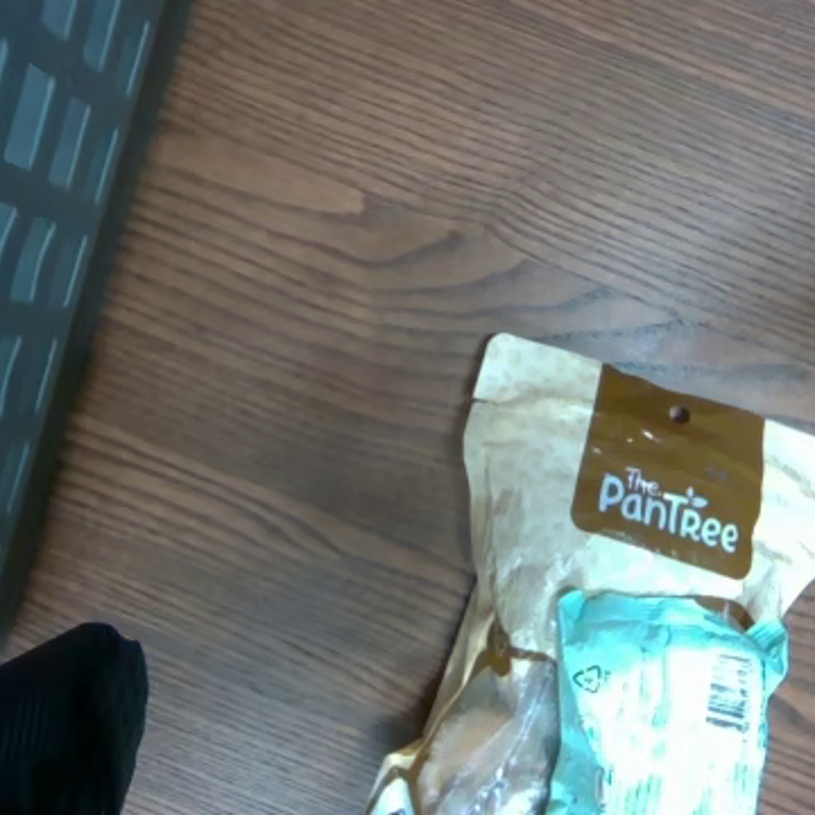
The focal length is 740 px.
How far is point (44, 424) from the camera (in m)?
0.254
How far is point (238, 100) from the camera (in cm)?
28.6
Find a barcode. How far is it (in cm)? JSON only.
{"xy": [734, 666], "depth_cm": 23.8}
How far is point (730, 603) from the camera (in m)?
0.255
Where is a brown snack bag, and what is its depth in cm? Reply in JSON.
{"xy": [648, 494], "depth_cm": 25.8}
